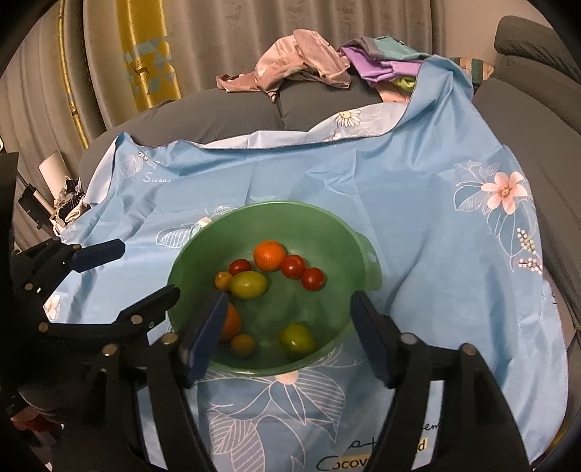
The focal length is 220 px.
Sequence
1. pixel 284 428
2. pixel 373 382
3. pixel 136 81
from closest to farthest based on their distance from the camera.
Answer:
pixel 284 428 < pixel 373 382 < pixel 136 81

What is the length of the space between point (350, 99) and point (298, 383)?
0.60 meters

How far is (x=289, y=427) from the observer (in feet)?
0.51

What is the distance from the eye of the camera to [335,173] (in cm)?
41.7

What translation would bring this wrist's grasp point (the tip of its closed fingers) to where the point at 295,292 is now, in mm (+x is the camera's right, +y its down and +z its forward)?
(3, 32, 141)

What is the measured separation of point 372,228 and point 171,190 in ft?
1.55

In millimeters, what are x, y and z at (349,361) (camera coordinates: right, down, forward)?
(61, 130, 203)

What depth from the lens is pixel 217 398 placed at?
0.596ft

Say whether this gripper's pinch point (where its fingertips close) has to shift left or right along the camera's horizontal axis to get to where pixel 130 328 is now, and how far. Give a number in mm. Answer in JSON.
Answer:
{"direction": "left", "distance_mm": 87}

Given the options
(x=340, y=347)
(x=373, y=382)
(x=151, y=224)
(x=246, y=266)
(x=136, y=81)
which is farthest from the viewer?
(x=136, y=81)

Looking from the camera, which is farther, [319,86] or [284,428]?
[319,86]

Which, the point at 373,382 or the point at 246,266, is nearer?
the point at 373,382

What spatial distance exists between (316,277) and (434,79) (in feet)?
1.75

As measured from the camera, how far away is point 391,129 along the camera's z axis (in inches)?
16.77

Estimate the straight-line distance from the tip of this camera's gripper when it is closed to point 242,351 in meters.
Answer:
0.13

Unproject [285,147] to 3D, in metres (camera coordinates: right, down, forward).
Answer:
(-0.015, -0.222, 0.523)

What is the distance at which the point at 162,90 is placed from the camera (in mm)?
742

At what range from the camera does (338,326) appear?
22.8 centimetres

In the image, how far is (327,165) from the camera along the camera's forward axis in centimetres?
41.6

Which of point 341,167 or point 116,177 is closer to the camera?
point 341,167

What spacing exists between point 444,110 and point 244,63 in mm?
808

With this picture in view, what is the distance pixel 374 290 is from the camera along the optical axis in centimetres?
18.0

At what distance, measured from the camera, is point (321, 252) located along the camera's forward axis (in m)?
0.28

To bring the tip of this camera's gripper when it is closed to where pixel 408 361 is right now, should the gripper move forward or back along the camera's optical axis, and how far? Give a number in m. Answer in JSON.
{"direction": "back", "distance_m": 0.067}

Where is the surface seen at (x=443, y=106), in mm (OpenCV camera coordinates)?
(375, -322, 383)

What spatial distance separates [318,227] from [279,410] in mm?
212

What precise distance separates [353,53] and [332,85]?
0.435 feet
